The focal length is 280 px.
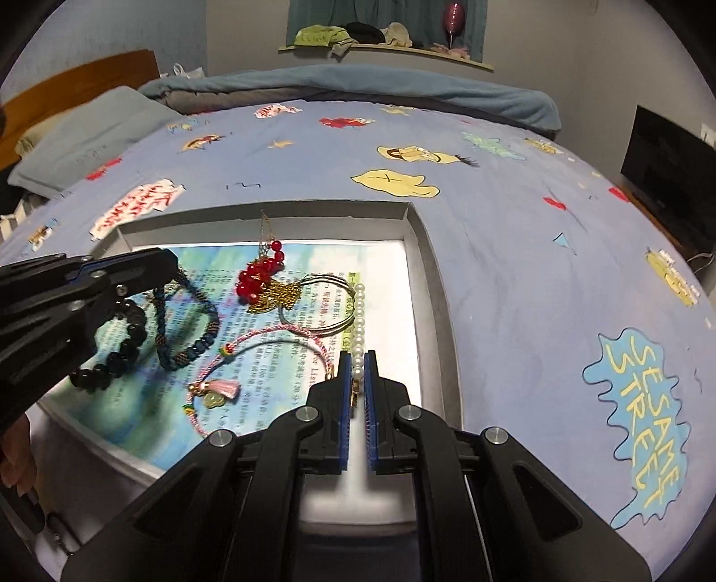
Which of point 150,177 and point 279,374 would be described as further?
point 150,177

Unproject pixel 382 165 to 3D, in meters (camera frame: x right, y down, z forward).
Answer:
(0.037, -0.172, 0.342)

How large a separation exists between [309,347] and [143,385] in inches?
4.30

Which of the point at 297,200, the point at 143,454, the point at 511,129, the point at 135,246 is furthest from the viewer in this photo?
the point at 511,129

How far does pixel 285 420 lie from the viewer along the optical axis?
74 mm

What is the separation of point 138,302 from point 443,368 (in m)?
0.218

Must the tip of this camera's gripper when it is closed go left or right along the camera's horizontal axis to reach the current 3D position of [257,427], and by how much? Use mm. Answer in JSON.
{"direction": "left", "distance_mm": 47}

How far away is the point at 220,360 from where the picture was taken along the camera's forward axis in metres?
0.140

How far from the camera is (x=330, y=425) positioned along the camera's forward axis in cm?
7.6

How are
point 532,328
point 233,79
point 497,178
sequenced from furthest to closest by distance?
point 233,79
point 497,178
point 532,328

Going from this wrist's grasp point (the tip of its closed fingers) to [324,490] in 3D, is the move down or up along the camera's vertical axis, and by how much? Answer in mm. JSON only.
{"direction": "down", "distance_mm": 47}

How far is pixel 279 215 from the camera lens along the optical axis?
200mm

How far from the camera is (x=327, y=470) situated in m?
0.065

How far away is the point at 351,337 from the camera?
5.85 inches

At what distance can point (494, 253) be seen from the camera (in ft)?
0.670

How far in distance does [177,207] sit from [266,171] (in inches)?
5.06

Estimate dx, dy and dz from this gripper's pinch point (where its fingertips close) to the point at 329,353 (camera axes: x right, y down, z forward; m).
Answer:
(-0.014, -0.005, 0.014)

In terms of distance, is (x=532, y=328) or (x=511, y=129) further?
(x=511, y=129)

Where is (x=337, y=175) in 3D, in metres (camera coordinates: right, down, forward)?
(-0.021, -0.143, 0.314)

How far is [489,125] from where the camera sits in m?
0.671

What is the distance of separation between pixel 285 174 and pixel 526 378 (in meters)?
0.332

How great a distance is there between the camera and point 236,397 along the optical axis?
12.5 cm

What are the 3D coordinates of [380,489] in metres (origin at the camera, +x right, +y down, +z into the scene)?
(0.011, 0.083, 0.095)

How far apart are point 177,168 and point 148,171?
95mm

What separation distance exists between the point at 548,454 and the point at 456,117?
0.907 meters

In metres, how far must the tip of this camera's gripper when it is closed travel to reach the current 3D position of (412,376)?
0.028

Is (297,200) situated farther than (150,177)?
No
